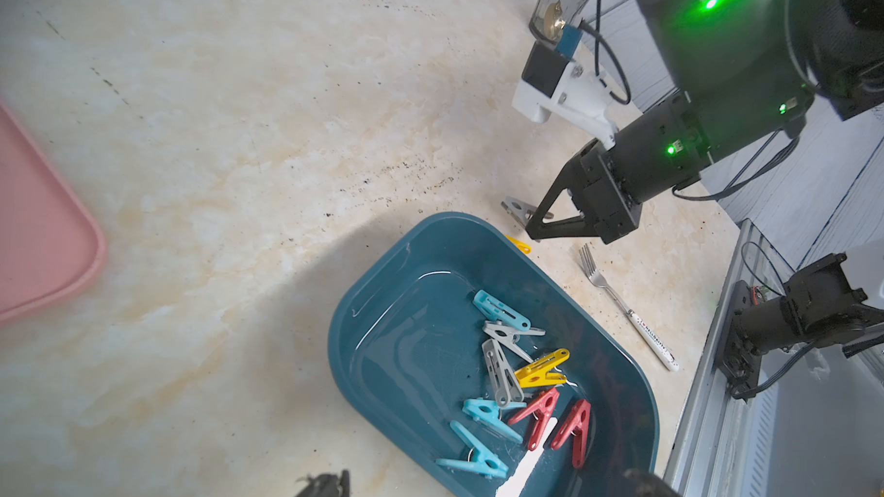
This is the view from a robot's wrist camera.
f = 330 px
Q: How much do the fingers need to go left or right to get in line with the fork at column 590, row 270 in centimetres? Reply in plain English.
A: 13.7 centimeters to the right, roughly.
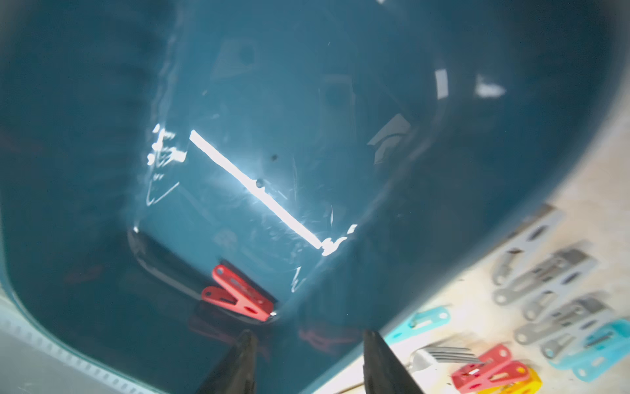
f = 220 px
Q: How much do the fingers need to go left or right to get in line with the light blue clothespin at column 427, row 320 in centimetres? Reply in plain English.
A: 9.4 centimeters to the right, roughly.
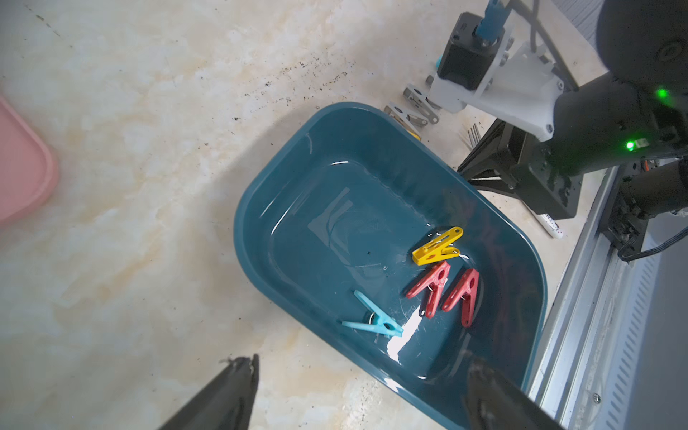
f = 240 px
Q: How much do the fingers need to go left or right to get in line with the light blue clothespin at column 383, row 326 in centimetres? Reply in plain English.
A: 2.9 centimeters to the right, roughly.
